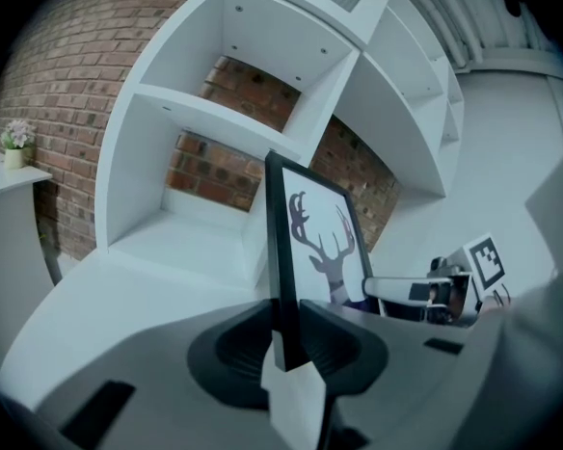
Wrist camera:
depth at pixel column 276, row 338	0.094 metres
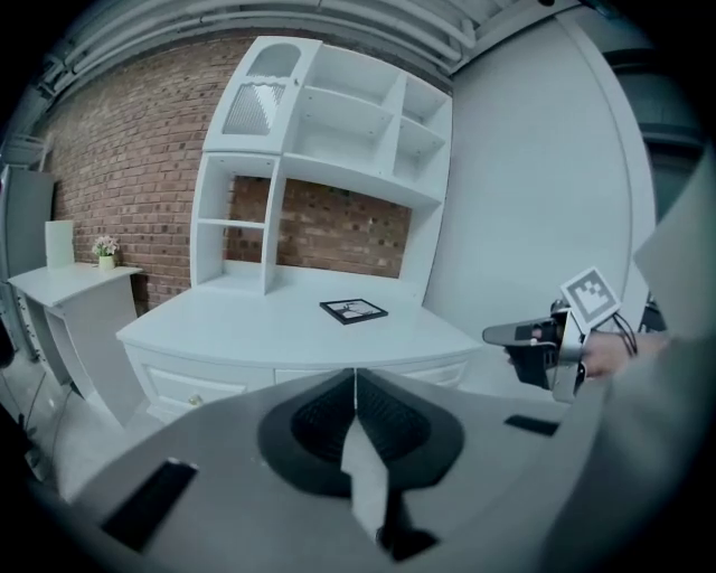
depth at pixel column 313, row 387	0.073 metres
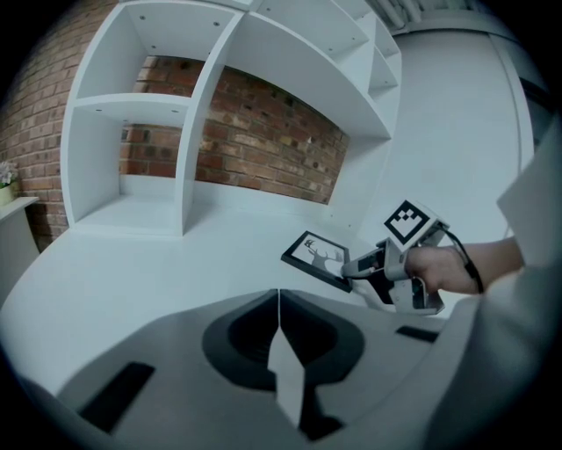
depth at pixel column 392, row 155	0.456 metres
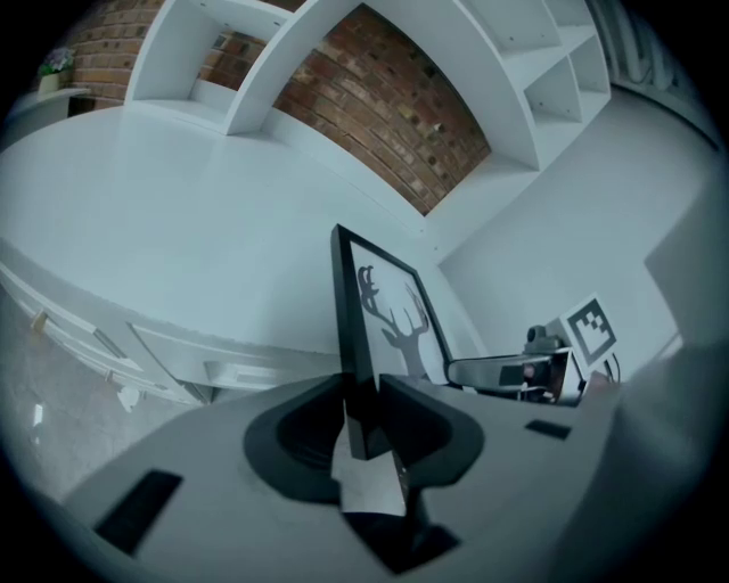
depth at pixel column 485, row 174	0.507 metres
